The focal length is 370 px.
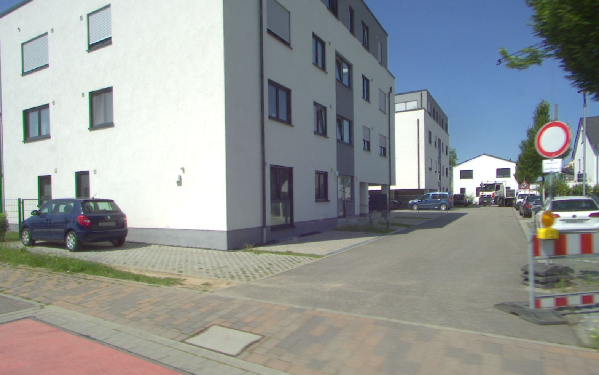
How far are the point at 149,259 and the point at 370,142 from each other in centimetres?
1654

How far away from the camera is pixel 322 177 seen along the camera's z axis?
16839mm

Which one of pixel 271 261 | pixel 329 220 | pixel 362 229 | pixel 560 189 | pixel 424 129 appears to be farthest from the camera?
pixel 424 129

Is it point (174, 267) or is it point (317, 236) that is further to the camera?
point (317, 236)

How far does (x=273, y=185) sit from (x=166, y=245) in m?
4.13

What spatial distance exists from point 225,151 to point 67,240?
520 cm

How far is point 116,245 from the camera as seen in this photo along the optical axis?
454 inches

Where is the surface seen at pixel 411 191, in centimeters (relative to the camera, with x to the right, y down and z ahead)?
(1389, 44, 4702)

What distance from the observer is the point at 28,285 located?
6.54 m

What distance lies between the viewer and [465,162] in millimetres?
62899

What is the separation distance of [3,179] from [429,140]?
37550mm

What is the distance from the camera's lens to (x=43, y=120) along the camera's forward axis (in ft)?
52.5

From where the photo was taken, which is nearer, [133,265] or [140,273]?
[140,273]

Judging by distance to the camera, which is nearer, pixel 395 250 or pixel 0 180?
pixel 395 250

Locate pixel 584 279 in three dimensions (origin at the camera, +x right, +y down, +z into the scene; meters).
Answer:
(5.34, 1.67, 7.19)

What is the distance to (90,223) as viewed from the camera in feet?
33.9

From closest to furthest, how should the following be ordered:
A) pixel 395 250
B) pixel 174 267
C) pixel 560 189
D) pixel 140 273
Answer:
pixel 140 273 < pixel 174 267 < pixel 395 250 < pixel 560 189

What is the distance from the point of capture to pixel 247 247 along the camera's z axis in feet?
35.5

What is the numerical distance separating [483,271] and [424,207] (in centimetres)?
3095

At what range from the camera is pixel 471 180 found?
205ft

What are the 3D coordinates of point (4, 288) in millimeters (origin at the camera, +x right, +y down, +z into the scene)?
(-5278, 1730, 6392)

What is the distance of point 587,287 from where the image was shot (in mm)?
6473

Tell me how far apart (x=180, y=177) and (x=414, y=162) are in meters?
31.2
